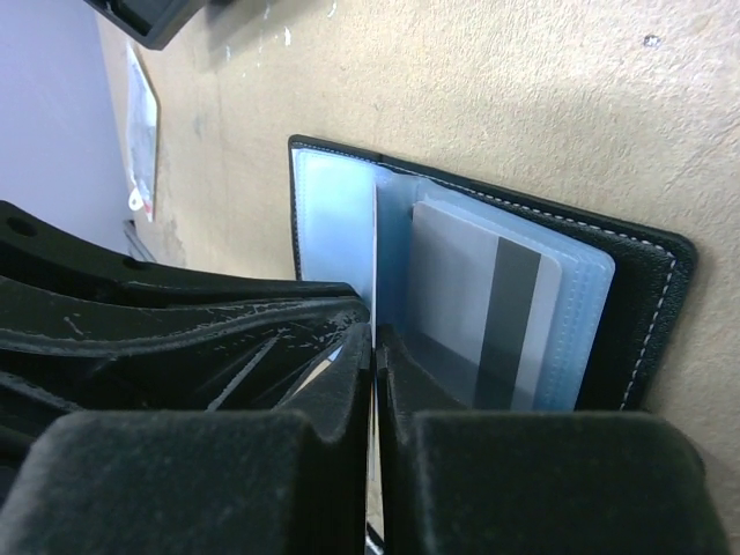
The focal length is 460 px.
Q: Which of point (241,279) and point (272,94) is at the front, depth-wise? Tell me briefly.
A: Point (241,279) is closest.
Q: how far away is point (246,38) from the camera in this shot
Use m. A rough figure will do. Tell me briefly.
A: I'd estimate 0.22 m.
Q: how far is point (241,279) from point (222,349) in real life
Use m. A rough figure will do. Tell me briefly.
A: That's roughly 0.03 m.
Q: depth of point (505,168)
Use m. A rough figure will do. Tell me briefly.
A: Its depth is about 0.12 m.
Q: Where along the depth axis is point (182,359), counting from the camera? Use m. A rough figure will do. Tell me briefly.
A: 0.14 m.
